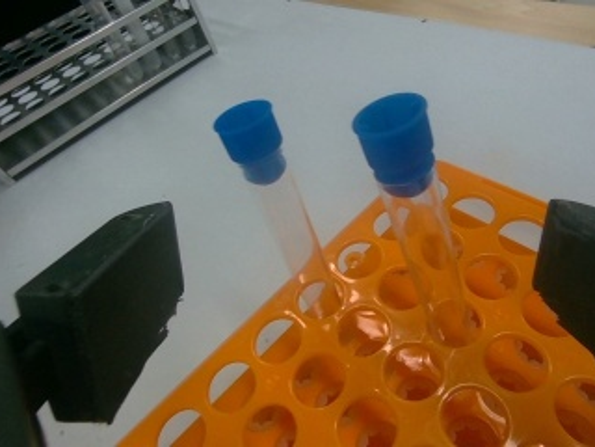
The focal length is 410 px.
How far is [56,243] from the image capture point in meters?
0.311

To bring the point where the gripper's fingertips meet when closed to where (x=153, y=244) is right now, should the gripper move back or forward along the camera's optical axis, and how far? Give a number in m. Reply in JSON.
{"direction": "back", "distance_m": 0.028}

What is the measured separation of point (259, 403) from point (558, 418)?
0.301 ft

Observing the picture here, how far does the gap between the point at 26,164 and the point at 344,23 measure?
0.334 metres

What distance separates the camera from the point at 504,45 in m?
0.311

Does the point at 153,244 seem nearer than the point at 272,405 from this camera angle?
Yes

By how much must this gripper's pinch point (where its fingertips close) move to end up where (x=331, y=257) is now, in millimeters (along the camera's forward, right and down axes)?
(56, -3, 8)

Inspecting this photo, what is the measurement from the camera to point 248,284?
0.234 metres

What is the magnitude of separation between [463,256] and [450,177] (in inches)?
1.67

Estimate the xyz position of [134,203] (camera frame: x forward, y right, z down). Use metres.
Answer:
(0.315, -0.122, -0.015)

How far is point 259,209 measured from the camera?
0.891 feet

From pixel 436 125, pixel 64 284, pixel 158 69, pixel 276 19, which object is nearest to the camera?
pixel 64 284

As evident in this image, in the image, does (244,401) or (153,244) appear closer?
(153,244)

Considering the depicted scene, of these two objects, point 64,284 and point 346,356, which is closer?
point 64,284

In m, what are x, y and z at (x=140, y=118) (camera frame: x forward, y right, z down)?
(0.400, -0.150, -0.101)

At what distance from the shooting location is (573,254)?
0.076 meters

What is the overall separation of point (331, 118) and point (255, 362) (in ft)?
0.710

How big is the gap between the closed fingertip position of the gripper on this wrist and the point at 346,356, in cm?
4.7

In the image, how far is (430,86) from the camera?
304 mm

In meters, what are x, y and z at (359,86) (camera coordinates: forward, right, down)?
(0.331, 0.052, -0.113)

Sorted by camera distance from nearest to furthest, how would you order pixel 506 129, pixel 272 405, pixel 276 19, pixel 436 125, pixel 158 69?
1. pixel 272 405
2. pixel 506 129
3. pixel 436 125
4. pixel 158 69
5. pixel 276 19

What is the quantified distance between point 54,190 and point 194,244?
0.559 feet

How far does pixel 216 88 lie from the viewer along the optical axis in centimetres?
39.8

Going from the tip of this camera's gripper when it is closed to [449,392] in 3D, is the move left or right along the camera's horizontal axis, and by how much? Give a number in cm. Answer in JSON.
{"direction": "right", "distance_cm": 2.9}

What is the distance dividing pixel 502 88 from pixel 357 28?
0.177 metres

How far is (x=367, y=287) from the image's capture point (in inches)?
6.01

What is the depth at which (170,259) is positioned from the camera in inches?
3.51
